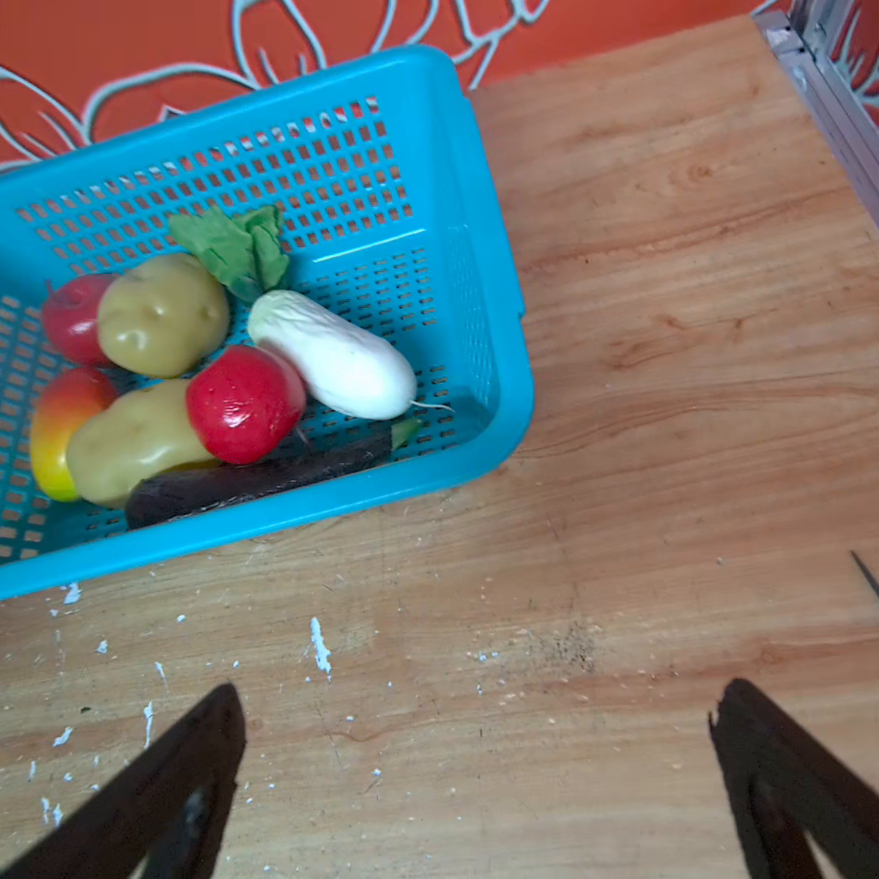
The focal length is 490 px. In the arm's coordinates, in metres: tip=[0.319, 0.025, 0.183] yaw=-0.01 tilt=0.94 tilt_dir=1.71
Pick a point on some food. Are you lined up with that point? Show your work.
Food: at (161, 316)
Where the gripper would land if lowered straight down: (545, 692)
Error right in the image ~ -0.229 m
Error up in the image ~ 0.203 m
Image right, in the arm's axes = (cos(yaw), sin(yaw)) = (cos(-0.01), sin(-0.01)) = (1.000, -0.010)
Image up, in the arm's axes = (-sin(yaw), cos(yaw)) = (0.010, 1.000)
Move = error right * image right + error up * image up = -0.229 * (1.000, -0.010) + 0.203 * (0.010, 1.000) = (-0.227, 0.205) m
New position = tip + move = (0.319, 0.025) + (-0.227, 0.205) = (0.092, 0.230) m
Distance to move = sqrt((-0.227)**2 + 0.205**2) = 0.306 m
Lined up (within 0.02 m)? 0.306 >= 0.02, so no
